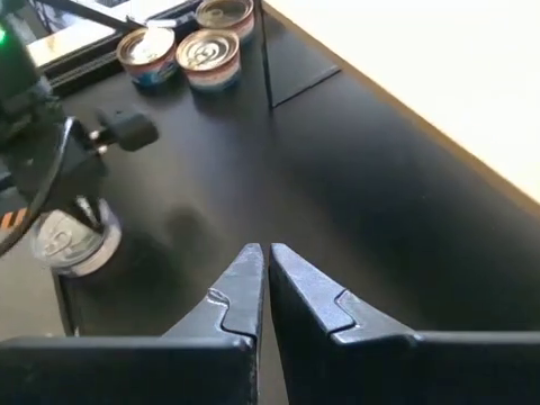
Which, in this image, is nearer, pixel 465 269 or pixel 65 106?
pixel 465 269

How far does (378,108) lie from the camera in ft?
1.531

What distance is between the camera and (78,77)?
21.72 inches

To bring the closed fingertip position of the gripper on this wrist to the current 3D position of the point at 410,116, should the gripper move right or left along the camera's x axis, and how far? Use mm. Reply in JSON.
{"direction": "right", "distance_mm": 97}

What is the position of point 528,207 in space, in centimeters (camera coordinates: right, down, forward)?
(14.6, 0.3, 22.0)

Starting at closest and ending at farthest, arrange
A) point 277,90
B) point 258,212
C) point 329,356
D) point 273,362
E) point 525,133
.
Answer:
point 329,356
point 525,133
point 273,362
point 258,212
point 277,90

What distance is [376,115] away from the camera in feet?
1.514

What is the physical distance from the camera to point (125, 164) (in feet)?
1.517

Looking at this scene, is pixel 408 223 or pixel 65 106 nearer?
pixel 408 223

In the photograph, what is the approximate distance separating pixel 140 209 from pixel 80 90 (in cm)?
27.3

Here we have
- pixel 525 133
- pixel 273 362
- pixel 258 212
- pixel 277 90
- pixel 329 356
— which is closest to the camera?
pixel 329 356

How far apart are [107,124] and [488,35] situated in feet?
1.060

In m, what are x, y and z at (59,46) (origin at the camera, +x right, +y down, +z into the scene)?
(-0.359, -0.265, 0.589)

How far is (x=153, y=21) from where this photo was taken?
537mm

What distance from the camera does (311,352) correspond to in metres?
0.068

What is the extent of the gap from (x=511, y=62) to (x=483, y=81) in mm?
29

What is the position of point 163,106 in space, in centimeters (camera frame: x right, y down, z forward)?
(-15.3, -13.8, 51.4)

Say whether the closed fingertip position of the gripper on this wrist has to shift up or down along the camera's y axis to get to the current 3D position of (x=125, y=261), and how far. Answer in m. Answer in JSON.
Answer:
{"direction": "down", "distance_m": 0.046}

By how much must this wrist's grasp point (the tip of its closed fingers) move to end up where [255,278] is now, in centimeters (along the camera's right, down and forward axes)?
(-0.4, -0.2, -3.0)

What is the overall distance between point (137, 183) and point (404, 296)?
0.321 meters

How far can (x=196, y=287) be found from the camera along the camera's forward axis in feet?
1.190

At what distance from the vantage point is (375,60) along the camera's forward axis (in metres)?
0.292

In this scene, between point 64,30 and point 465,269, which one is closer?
point 465,269

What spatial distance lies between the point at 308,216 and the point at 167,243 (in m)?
0.156

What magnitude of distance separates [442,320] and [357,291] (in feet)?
0.239

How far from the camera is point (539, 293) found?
332 mm

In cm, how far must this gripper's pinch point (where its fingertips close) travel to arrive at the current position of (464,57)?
25.7
